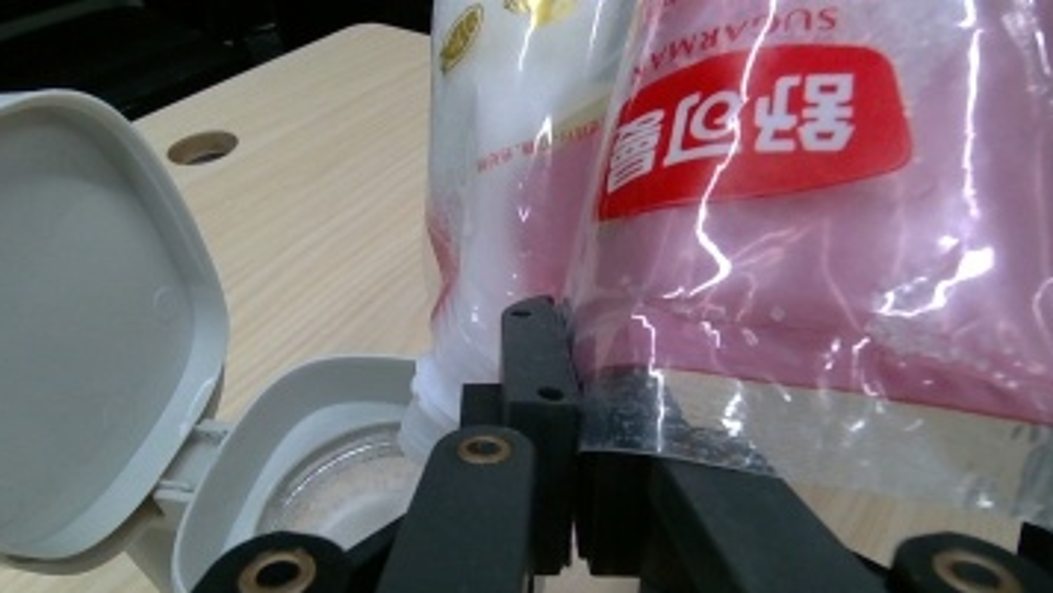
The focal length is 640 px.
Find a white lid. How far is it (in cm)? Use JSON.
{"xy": [63, 328], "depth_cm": 12.3}
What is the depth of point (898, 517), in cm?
24.1
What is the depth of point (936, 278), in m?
0.076
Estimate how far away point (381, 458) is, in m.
0.170
